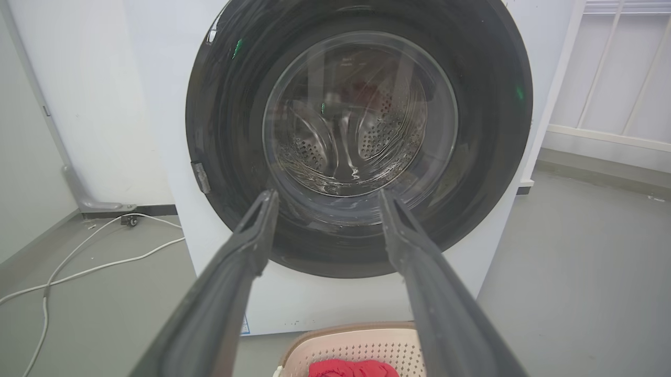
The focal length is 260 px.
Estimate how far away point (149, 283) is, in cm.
75.8
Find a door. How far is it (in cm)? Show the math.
Location: (225, 131)
Edge pixels: (187, 139), (526, 139)
Size in pixels = 526 − 187 = 339 px
Physical size ≈ 48.7 cm
Depth = focal length × physical size / size in pixels = 260 × 48.7 / 339 = 37.4 cm
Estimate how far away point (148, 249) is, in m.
0.892
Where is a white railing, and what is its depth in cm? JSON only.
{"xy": [611, 134], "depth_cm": 134.6}
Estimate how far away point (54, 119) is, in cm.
86.5
